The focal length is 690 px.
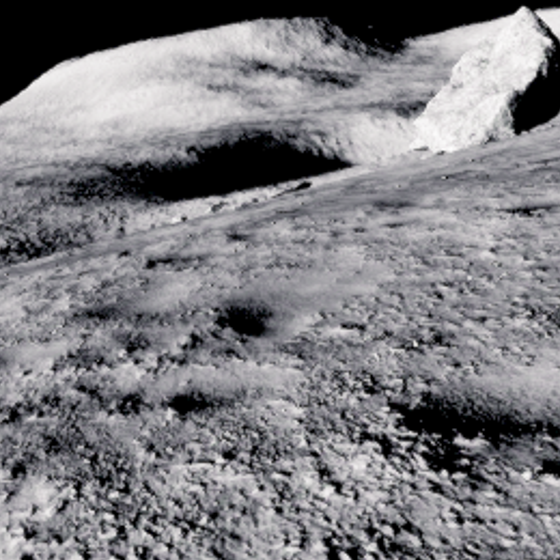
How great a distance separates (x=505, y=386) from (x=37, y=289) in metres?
6.74

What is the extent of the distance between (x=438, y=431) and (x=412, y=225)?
441 centimetres

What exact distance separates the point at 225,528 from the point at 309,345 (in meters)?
1.72

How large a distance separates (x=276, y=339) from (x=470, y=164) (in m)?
9.98

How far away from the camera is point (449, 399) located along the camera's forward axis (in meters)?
2.93

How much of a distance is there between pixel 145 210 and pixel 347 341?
75.9 metres

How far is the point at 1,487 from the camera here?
302 cm

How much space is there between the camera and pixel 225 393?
354 centimetres

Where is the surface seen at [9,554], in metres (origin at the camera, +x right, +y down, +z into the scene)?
(-0.93, 0.93, 2.49)

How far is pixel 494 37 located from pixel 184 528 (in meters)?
33.6

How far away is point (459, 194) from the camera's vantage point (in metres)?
7.87

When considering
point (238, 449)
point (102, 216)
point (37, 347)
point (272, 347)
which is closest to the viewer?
point (238, 449)

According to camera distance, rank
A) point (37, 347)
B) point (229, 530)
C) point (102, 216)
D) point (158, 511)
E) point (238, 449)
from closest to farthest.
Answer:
point (229, 530), point (158, 511), point (238, 449), point (37, 347), point (102, 216)

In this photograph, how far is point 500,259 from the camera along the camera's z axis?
4943 millimetres

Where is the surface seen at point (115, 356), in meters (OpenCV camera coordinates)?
(-1.08, 0.48, 4.59)

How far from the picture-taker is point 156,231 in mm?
21392

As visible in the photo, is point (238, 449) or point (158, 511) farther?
point (238, 449)

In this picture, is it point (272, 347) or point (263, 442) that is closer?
point (263, 442)

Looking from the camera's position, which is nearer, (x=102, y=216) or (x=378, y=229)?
(x=378, y=229)

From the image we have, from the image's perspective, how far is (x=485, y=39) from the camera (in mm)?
32336

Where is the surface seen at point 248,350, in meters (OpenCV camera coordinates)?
(-0.18, 0.39, 4.13)

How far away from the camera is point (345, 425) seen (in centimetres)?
290

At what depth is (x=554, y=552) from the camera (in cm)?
191
